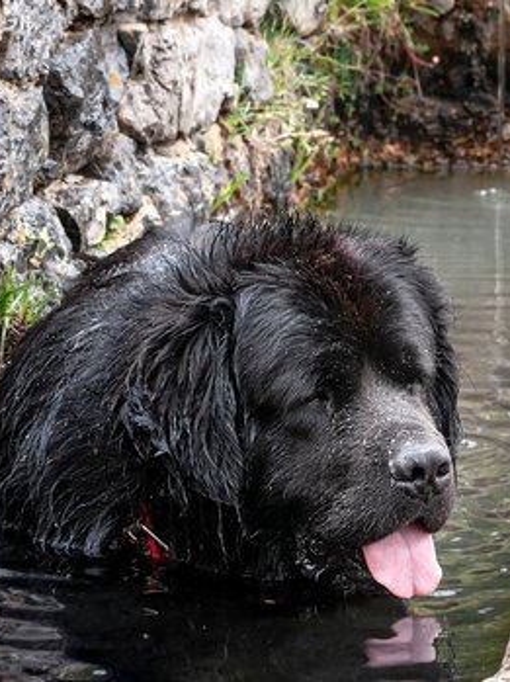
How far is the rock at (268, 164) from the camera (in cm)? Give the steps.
Endpoints: (270, 128), (277, 209)
Real span ~ 31.7 cm
Span in pixels = sqrt((277 - 270)**2 + (209 - 128)**2) = 81 px
Focal length ~ 1810 px
Distance = focal length * real span / span in pixels = 1810 * 31.7 / 81 = 708.4 cm
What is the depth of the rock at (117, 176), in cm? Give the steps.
Endpoints: (119, 133), (130, 214)
Real span ~ 25.0 cm
Span in pixels = sqrt((130 - 119)**2 + (214 - 133)**2) = 82 px
Distance = focal length * real span / span in pixels = 1810 * 25.0 / 82 = 551.8 cm
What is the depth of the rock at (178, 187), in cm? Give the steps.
Endpoints: (139, 180), (217, 180)
Real span ~ 25.7 cm
Span in pixels = 217 - 139 = 78 px
Distance = focal length * real span / span in pixels = 1810 * 25.7 / 78 = 596.4 cm
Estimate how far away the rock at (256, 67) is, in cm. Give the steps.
Endpoints: (247, 31), (256, 103)
Real span ~ 28.1 cm
Span in pixels = sqrt((256 - 247)**2 + (103 - 31)**2) = 73 px
Distance = focal length * real span / span in pixels = 1810 * 28.1 / 73 = 696.7 cm
